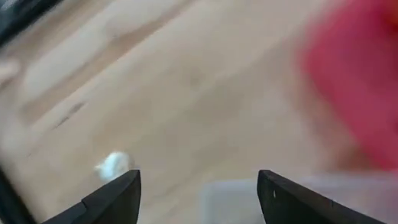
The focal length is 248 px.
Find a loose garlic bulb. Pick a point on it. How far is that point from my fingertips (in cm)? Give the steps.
Where the fingertips would meet: pixel (202, 183), depth ≈ 11.0 cm
Loose garlic bulb: pixel (114, 163), depth ≈ 27.9 cm
Ahead = object depth - fingertip depth = 27.9 - 11.0 = 16.9 cm
Right of the fingertips ≈ -8.3 cm
Down from the fingertips ≈ 0.8 cm
Distance = √(ahead² + right² + down²) = √(16.9² + (-8.3)² + 0.8²) = 18.8 cm
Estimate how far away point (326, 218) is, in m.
0.064
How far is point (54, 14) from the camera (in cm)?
29.0
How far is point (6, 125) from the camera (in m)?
0.296
